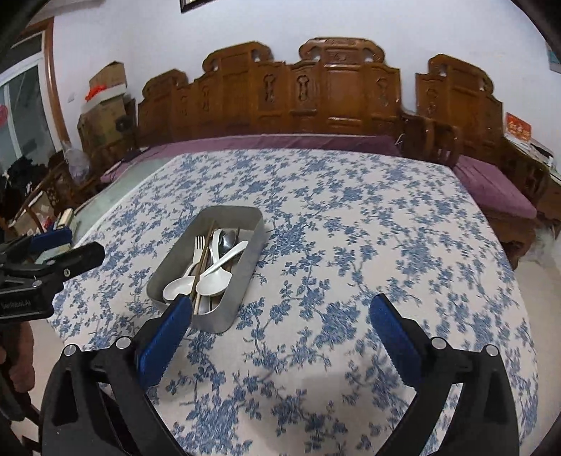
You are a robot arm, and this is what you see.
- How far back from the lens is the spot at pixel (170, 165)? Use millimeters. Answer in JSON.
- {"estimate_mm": 773}
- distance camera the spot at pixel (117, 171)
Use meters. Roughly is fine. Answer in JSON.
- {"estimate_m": 1.26}
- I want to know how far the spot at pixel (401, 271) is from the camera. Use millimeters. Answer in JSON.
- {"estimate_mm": 301}
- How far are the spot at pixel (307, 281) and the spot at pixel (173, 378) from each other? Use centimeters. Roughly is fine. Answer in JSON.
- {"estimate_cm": 23}
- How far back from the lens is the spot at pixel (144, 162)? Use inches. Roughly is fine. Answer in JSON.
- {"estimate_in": 35}
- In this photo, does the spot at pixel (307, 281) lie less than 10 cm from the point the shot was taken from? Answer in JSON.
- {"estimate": false}
